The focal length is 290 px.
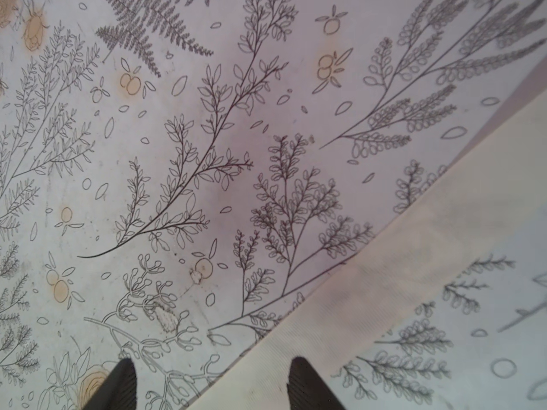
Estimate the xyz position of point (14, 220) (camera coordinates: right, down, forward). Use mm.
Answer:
(-164, 9, 155)

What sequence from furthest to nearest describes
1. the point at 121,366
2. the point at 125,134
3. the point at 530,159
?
the point at 125,134 → the point at 530,159 → the point at 121,366

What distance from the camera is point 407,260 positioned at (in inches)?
4.64

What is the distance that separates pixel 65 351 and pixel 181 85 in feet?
0.508

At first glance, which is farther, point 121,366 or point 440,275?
point 440,275

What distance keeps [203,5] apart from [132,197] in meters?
0.092

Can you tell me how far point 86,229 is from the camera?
144 mm

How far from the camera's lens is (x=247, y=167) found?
128 millimetres

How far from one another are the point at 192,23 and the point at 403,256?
130 mm

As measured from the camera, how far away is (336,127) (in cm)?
12.2

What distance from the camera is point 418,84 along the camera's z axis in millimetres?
118

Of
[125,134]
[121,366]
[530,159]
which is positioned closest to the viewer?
[121,366]

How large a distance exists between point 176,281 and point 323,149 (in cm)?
8.7

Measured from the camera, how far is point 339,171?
0.401 ft

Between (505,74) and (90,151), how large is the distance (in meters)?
0.178

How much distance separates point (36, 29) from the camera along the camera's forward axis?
0.152m

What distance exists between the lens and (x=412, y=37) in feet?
0.388

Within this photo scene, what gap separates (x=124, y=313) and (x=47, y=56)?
0.149m

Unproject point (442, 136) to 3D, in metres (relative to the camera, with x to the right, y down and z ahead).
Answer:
(0.057, -0.022, 0.117)

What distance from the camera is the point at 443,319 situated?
11.6 centimetres

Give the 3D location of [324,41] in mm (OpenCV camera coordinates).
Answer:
(19, -61, 124)

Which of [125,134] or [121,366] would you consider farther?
[125,134]

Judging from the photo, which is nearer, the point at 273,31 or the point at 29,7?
the point at 273,31
